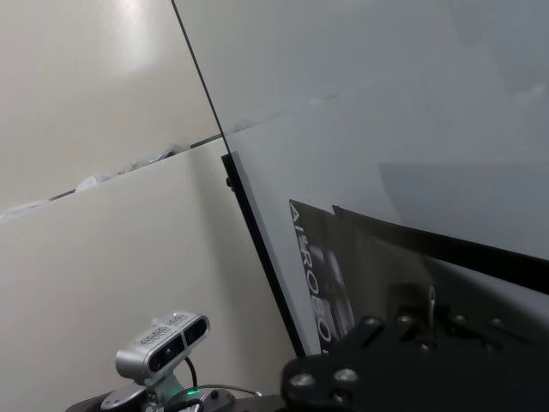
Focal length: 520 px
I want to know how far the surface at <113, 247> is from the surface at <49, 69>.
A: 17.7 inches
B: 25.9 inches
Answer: A
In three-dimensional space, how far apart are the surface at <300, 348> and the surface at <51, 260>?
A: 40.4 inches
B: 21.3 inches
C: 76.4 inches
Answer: B
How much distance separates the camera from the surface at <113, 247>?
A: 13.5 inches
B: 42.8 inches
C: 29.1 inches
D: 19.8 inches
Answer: B
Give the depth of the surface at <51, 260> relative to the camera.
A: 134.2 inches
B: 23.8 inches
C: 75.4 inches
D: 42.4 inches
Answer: D
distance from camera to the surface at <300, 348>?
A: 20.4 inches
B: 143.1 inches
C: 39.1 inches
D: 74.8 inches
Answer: C
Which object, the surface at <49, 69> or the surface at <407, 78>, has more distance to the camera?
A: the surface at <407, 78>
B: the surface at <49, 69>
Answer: B
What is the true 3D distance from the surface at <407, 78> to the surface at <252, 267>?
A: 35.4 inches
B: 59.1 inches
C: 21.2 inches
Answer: A
